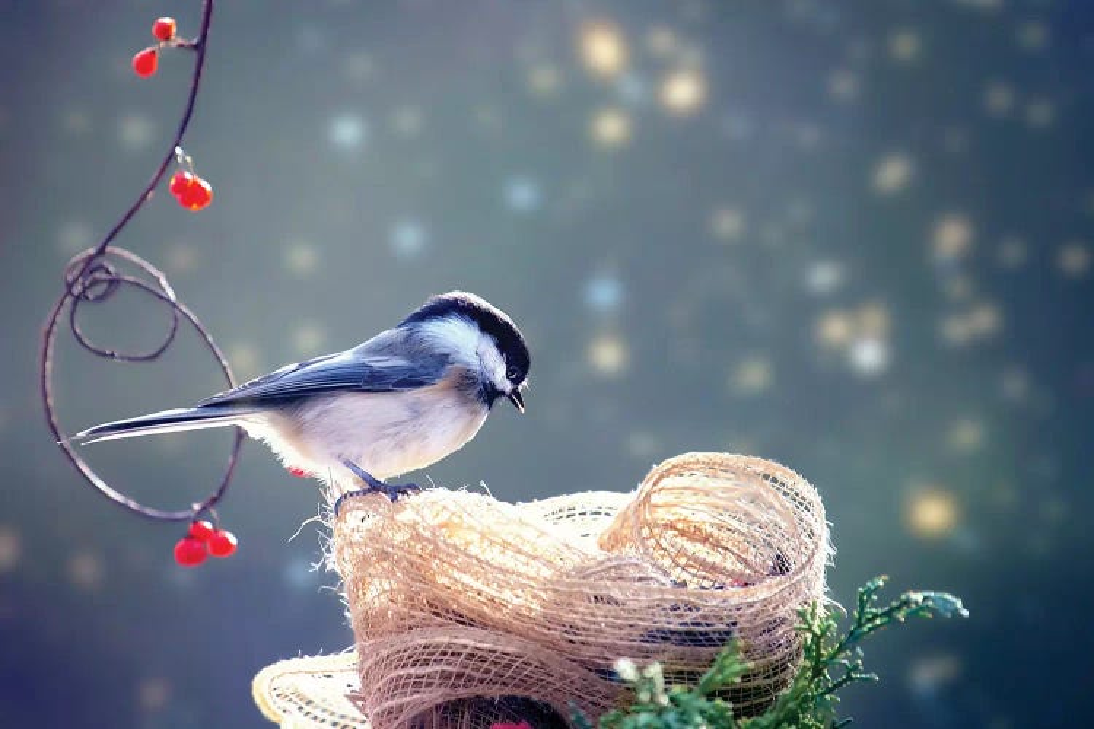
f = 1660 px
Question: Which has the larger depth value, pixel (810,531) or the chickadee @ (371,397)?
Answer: the chickadee @ (371,397)

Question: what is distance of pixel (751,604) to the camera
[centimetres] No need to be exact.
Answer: 35 centimetres

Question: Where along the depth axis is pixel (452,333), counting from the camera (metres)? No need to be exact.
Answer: 0.46 metres

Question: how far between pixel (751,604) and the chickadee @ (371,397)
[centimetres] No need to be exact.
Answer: 13 centimetres

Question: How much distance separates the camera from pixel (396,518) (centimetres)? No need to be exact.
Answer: 37 centimetres

